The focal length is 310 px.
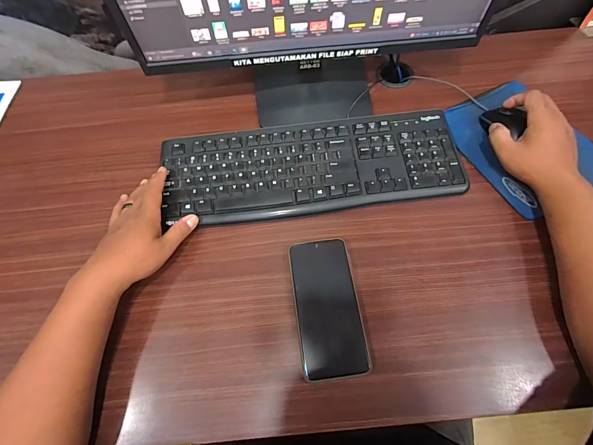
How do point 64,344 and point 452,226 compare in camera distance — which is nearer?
point 64,344

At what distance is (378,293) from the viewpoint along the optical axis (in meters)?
0.392

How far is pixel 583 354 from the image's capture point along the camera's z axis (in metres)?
0.338

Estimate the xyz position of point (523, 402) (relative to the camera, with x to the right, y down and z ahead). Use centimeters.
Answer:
(24.8, 19.6, 33.7)

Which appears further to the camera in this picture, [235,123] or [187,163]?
[235,123]

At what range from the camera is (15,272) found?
428mm

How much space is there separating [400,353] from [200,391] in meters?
0.237

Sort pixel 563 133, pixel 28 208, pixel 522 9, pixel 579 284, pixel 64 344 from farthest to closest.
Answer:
1. pixel 522 9
2. pixel 28 208
3. pixel 563 133
4. pixel 579 284
5. pixel 64 344

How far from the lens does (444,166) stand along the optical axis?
1.448 feet

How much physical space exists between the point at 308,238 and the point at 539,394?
1.029 feet

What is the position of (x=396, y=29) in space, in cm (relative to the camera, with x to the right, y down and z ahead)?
(14.2, -27.3, 43.7)

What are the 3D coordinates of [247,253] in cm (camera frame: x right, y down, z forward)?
(-6.6, 4.2, 41.6)

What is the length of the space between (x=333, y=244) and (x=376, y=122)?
0.208 meters

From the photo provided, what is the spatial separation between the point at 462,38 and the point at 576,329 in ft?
1.358

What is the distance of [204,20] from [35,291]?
0.431m

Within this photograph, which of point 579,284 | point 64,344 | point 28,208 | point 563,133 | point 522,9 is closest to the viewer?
point 64,344

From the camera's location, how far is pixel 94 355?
334mm

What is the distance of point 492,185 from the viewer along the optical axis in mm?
447

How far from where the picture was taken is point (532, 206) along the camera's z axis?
0.425 metres

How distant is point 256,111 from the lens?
529mm

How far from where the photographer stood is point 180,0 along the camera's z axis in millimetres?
378

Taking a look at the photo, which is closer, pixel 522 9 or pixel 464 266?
pixel 464 266

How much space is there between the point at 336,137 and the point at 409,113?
12.7 cm
